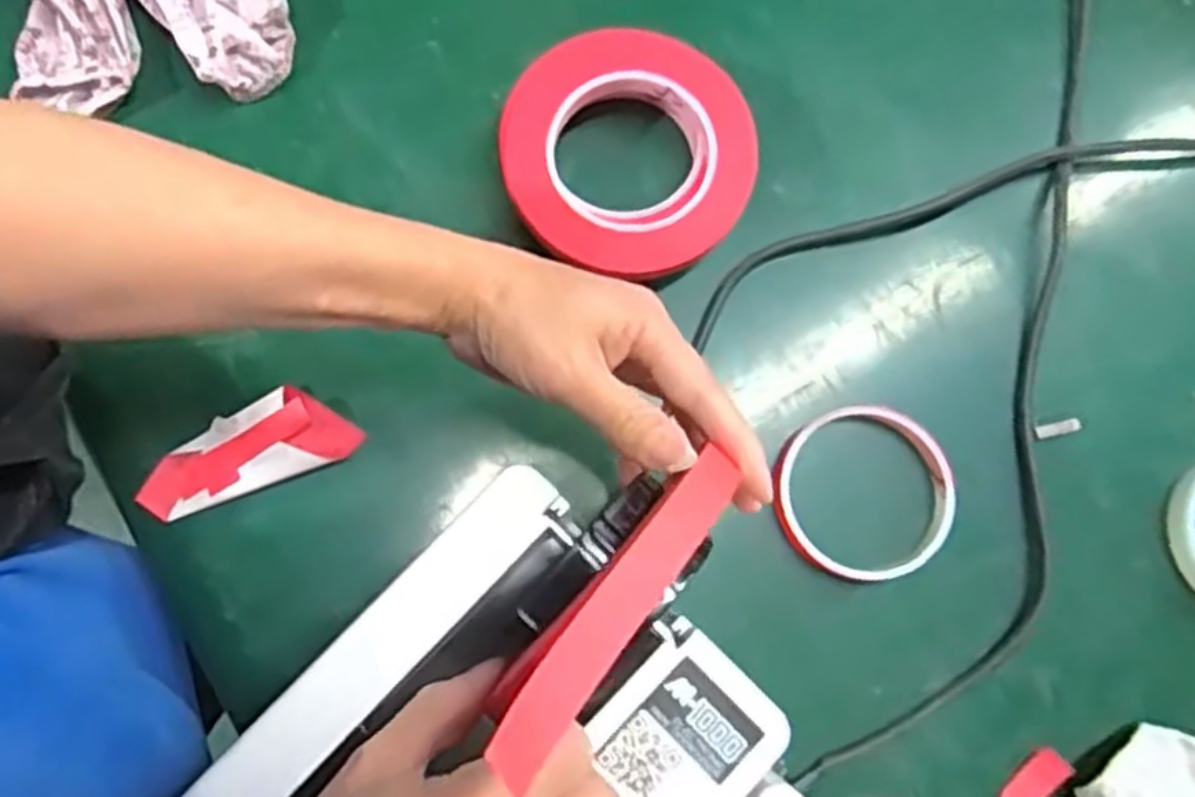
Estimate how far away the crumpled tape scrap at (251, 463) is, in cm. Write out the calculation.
Edges: (137, 504), (356, 425)
Real size ~ 11.6 cm
Apparent size = sqrt((356 - 137)**2 + (504 - 425)**2) = 233 px
Focal length ~ 940 px
Depth = focal length * real size / apparent size = 940 * 11.6 / 233 = 46.8 cm
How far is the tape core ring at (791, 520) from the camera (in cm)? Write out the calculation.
Edges: (773, 492), (956, 492)
Real size ~ 9.0 cm
Apparent size = 956 - 773 = 183 px
Depth = focal length * real size / apparent size = 940 * 9.0 / 183 = 46.2 cm
